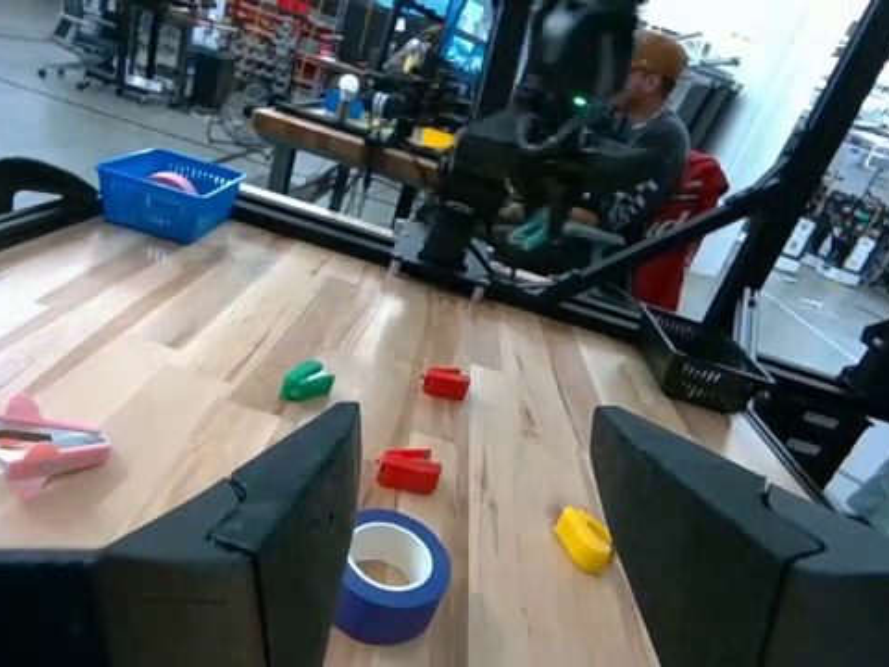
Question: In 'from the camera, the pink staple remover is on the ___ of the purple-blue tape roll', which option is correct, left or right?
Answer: left

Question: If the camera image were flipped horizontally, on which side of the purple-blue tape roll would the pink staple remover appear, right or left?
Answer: right

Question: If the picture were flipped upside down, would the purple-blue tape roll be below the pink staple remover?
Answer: no

